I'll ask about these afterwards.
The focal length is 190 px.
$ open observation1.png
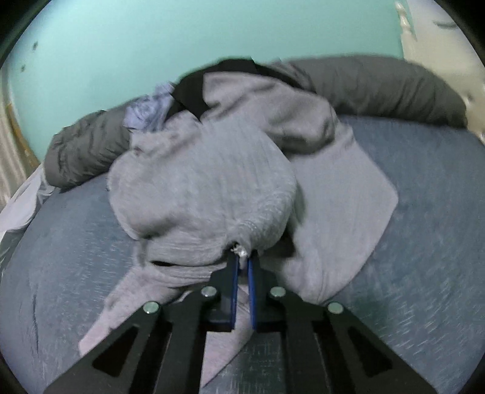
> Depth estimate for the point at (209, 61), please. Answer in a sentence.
The distance between the camera and the point at (209, 61) comes out to 598 mm.
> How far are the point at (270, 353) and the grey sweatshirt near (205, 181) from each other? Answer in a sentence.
The actual distance between the point at (270, 353) and the grey sweatshirt near (205, 181) is close to 174 mm.
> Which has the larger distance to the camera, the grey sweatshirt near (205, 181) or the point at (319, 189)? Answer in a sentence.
Between the point at (319, 189) and the grey sweatshirt near (205, 181), the one that lies farther from the camera is the point at (319, 189).
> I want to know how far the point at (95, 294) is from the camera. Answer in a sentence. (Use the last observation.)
Looking through the camera, the point at (95, 294) is about 183 mm away.
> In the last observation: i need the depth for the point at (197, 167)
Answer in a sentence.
The distance from the camera to the point at (197, 167) is 200 mm.
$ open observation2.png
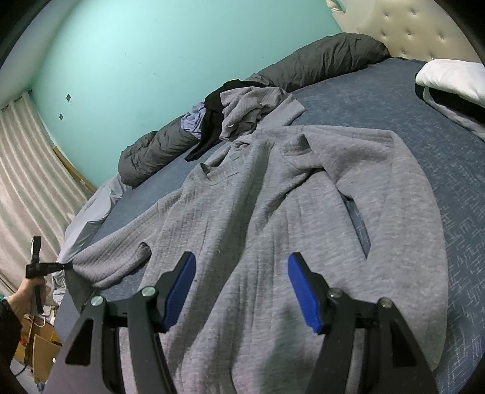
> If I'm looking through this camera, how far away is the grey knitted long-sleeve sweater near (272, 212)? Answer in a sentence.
The grey knitted long-sleeve sweater near (272, 212) appears at a camera distance of 285 mm.
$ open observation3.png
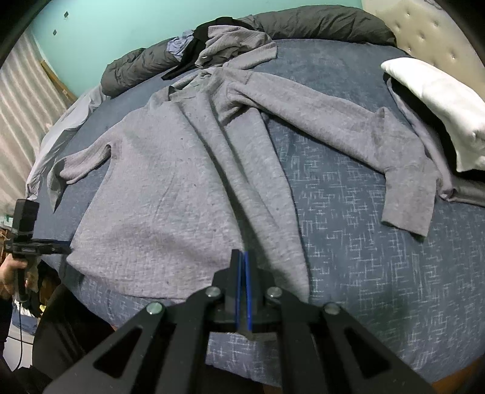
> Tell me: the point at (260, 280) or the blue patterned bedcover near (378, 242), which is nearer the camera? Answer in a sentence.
In the depth comparison of the point at (260, 280) and the blue patterned bedcover near (378, 242), the closer one is the point at (260, 280).
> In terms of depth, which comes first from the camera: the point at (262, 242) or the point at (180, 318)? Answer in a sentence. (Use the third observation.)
Between the point at (262, 242) and the point at (180, 318), the one closer to the camera is the point at (180, 318).
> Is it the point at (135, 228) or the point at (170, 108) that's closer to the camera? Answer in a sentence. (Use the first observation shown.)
Depth-wise, of the point at (135, 228) and the point at (170, 108), the nearer is the point at (135, 228).
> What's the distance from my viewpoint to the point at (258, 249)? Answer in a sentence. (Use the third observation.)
The camera sees the point at (258, 249) at a depth of 182 mm.
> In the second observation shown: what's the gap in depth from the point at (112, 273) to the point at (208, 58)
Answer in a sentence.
Seen from the camera, the point at (208, 58) lies further off than the point at (112, 273) by about 507 mm.
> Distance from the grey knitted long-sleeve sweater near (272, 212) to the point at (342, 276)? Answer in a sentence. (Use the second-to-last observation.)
The distance of the point at (342, 276) from the grey knitted long-sleeve sweater near (272, 212) is about 153 mm.
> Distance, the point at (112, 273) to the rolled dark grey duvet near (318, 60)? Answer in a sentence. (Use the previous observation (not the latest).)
The direct distance between the point at (112, 273) and the rolled dark grey duvet near (318, 60) works out to 1136 mm.
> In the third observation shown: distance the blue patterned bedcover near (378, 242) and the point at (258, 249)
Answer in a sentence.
The estimated distance from the point at (258, 249) to the blue patterned bedcover near (378, 242) is 125 mm.
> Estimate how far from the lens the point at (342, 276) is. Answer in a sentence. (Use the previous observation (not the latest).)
In camera coordinates, the point at (342, 276) has a depth of 156 mm.
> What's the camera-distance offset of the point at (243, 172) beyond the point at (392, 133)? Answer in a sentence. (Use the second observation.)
The point at (243, 172) is farther from the camera than the point at (392, 133) by 150 mm.
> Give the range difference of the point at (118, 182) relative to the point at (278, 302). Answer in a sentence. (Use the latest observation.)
The depth of the point at (118, 182) minus the depth of the point at (278, 302) comes out to 252 mm.
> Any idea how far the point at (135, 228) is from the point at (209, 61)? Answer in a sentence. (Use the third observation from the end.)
A string stretched from the point at (135, 228) to the point at (209, 61) would measure 758 mm.
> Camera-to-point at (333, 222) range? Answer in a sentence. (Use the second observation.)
The point at (333, 222) lies at roughly 209 mm from the camera.
